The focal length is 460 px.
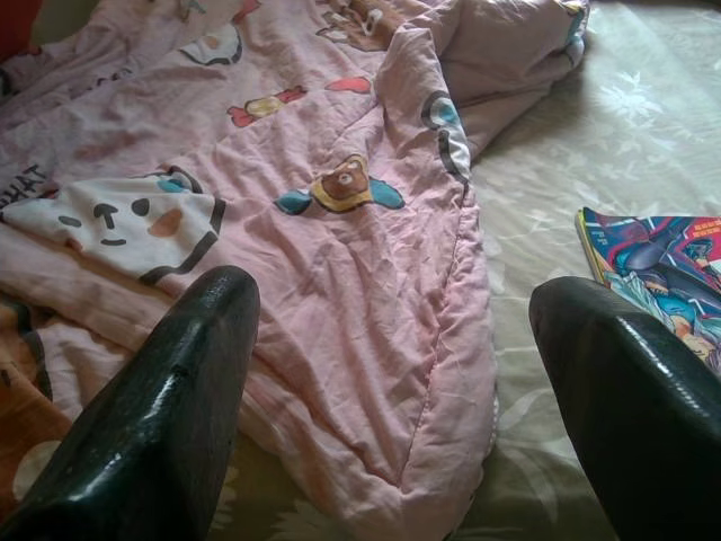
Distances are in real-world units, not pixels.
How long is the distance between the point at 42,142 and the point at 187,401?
1.965 ft

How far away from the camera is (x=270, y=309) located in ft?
1.14

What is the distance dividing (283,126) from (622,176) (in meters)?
0.41

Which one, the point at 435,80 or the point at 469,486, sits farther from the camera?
the point at 435,80

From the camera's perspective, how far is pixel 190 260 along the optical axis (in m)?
0.36

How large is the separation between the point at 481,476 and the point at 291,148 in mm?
378

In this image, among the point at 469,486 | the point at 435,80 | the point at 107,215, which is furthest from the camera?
the point at 435,80

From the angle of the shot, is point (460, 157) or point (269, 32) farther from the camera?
point (269, 32)

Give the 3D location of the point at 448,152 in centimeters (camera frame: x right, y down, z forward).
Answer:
(8.9, -12.4, 47.7)

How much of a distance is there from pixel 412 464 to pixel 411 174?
30.0cm

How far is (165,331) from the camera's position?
0.07 meters

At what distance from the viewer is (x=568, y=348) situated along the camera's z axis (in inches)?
3.38

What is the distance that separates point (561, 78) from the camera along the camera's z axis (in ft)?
2.23

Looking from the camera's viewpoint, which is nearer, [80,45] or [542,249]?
[542,249]

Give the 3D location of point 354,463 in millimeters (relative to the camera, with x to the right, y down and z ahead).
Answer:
(-6, 131, 308)

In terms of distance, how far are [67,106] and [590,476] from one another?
67.7 centimetres

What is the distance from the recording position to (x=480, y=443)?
31.7cm

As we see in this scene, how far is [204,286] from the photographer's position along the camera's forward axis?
0.09 meters

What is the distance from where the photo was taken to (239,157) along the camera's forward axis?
50.1 cm

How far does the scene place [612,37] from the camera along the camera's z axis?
33.67 inches

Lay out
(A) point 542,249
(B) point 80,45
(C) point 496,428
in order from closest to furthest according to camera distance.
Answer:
(C) point 496,428, (A) point 542,249, (B) point 80,45

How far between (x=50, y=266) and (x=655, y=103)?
0.80 metres

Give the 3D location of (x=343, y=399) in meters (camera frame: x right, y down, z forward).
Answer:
(-0.015, 0.094, 0.333)
